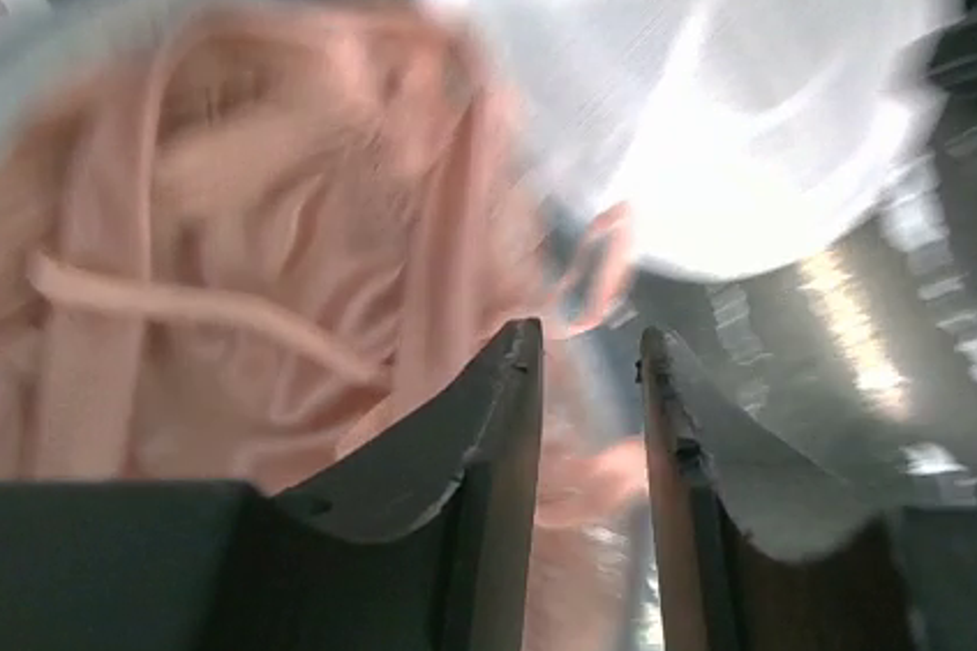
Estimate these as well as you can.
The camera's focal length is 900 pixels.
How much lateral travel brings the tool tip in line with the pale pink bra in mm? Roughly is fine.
left by 72 mm
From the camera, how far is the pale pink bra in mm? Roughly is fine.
around 183 mm
